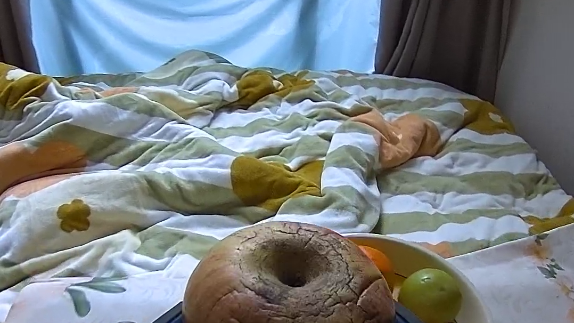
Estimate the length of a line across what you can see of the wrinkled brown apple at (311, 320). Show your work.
Actual size ≈ 6.1 cm
Endpoints: (183, 317), (394, 322)
Size in the image = √((394 − 183)² + (322 − 317)²) = 211 px
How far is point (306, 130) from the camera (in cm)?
89.7
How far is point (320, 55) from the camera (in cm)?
140.1
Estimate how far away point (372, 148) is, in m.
0.775
